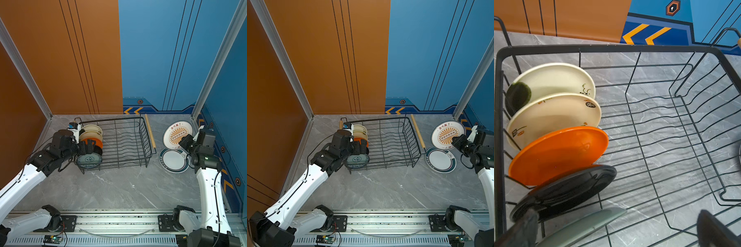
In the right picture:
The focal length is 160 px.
Which do the jaws come closer to, the green plate near column 582, row 226 or the orange plate near column 559, row 152? -> The green plate.
